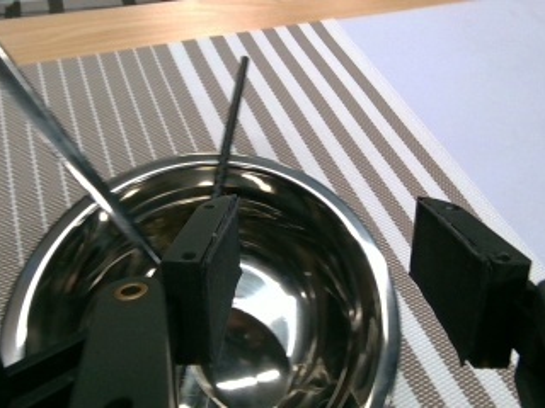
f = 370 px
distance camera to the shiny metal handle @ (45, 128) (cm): 15
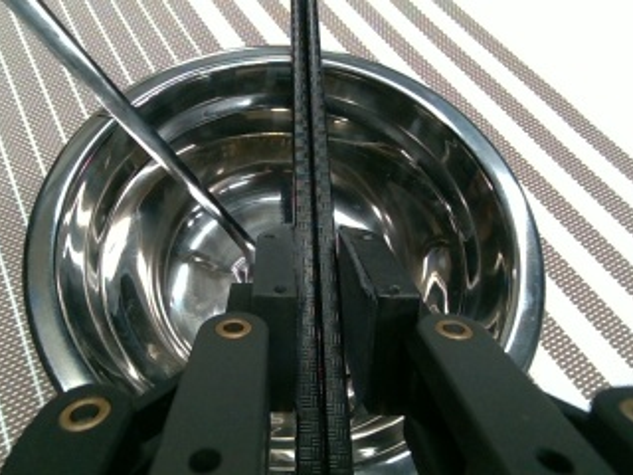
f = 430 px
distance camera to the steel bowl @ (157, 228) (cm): 15
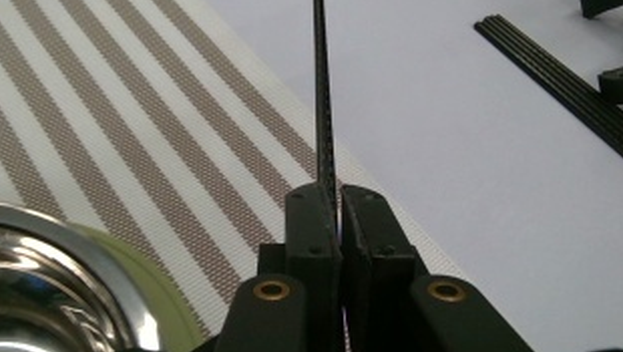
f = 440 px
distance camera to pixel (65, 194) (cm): 19
